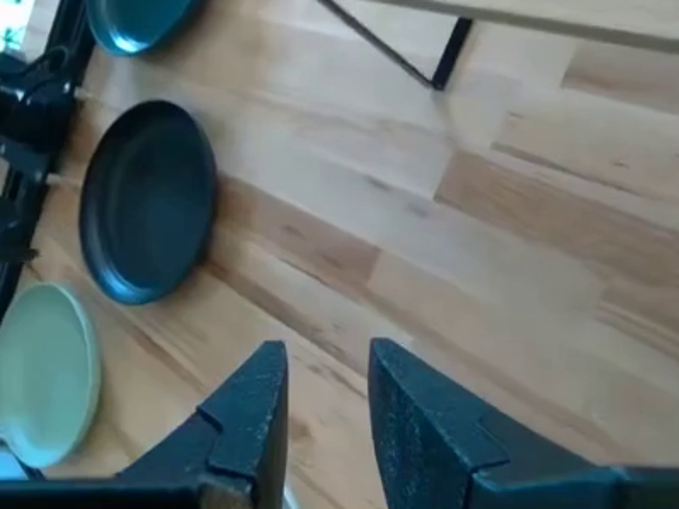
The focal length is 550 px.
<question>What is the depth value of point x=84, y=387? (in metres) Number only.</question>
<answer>0.559</answer>
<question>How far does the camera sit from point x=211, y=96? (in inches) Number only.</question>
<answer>20.2</answer>
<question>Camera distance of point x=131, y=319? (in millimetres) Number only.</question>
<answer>539</answer>
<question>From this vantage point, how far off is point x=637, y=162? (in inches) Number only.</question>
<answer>12.9</answer>
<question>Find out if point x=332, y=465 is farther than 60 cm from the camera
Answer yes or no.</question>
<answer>no</answer>
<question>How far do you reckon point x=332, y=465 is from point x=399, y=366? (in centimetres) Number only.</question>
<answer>33.9</answer>
